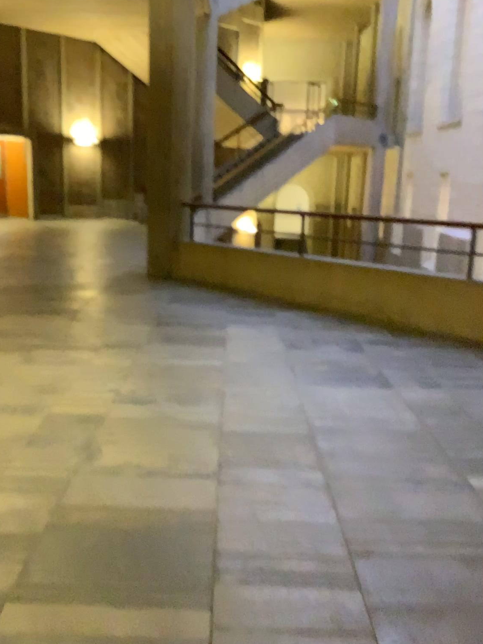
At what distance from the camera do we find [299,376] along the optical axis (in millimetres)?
4367

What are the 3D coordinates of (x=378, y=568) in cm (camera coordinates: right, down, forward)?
(44, 79, 223)

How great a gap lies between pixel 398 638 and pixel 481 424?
2.00 meters

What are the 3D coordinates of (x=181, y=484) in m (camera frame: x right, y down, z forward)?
(-0.24, 0.66, 2.75)

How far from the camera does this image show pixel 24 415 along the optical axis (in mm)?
3457

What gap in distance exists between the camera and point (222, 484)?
2.77 meters

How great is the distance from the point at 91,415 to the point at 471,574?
1.99 meters

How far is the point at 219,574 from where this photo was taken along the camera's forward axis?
214cm

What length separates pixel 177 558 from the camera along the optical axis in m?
2.22

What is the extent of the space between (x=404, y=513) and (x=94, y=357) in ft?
8.39

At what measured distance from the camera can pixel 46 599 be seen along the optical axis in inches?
77.5

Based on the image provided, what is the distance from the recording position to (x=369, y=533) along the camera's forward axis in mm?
2449

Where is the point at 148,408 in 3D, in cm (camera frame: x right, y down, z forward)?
(-49, 46, 363)

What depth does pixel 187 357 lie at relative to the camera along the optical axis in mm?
4668

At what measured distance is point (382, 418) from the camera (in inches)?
145
